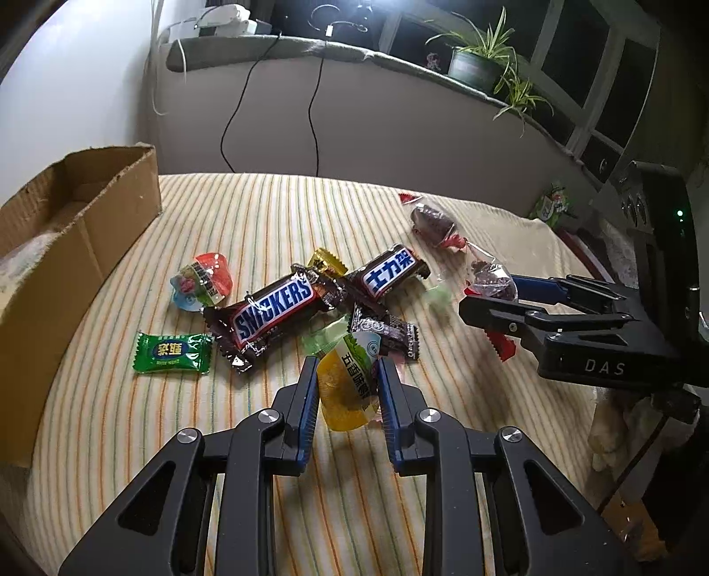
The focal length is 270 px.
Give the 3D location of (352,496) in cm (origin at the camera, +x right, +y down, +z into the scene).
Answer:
(0.1, 9.3, 10.2)

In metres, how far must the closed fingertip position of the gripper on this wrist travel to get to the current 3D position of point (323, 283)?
0.062

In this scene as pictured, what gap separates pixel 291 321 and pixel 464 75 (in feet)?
2.428

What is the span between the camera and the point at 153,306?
141 mm

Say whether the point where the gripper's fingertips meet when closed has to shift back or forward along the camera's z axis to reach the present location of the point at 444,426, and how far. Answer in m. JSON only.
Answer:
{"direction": "back", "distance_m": 0.059}

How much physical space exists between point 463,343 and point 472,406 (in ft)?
0.163

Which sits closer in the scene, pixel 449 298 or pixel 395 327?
pixel 395 327

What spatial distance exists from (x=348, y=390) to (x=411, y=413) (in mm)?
32

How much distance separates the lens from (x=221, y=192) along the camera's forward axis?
0.776ft

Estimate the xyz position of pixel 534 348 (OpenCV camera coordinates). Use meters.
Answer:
(0.084, 0.024, 0.103)

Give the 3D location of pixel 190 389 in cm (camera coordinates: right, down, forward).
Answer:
(-8.1, 4.8, 11.6)

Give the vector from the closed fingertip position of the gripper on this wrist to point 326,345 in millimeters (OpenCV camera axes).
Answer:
(-13, -6, 23)

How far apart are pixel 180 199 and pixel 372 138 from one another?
0.469m

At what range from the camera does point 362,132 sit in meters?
0.528

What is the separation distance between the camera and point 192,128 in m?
0.419

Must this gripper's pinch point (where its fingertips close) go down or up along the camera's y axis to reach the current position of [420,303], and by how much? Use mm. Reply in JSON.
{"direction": "up", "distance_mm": 29}

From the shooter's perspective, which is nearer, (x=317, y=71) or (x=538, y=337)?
(x=538, y=337)

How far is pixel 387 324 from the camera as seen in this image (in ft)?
0.548

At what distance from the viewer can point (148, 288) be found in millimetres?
148

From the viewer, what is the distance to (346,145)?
54.8 centimetres

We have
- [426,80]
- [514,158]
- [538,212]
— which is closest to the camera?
[426,80]

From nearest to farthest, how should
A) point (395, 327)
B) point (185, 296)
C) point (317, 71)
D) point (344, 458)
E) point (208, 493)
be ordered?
point (208, 493) < point (344, 458) < point (185, 296) < point (395, 327) < point (317, 71)

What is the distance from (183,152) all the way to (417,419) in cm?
63.9

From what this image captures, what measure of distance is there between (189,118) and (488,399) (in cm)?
64.8

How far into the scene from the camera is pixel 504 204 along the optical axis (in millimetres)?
749

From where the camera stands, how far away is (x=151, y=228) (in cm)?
18.3

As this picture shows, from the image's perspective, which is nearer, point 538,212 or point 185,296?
point 185,296
